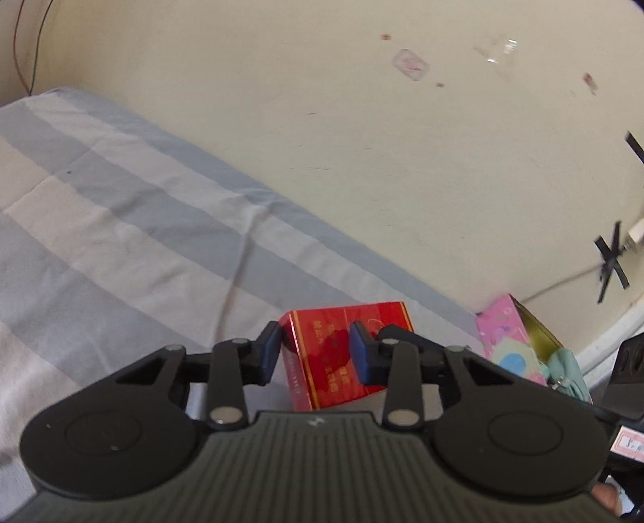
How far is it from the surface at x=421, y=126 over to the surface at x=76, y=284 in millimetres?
350 millimetres
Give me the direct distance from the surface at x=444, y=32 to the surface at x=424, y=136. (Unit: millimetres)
128 millimetres
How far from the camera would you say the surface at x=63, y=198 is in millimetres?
172 millimetres
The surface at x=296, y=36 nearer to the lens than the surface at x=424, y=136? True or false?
True
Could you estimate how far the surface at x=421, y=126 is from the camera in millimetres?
298 millimetres
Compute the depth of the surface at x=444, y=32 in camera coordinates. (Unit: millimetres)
228 millimetres
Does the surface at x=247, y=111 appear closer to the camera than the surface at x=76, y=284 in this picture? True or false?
False
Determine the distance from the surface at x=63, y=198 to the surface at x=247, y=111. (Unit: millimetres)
220 millimetres
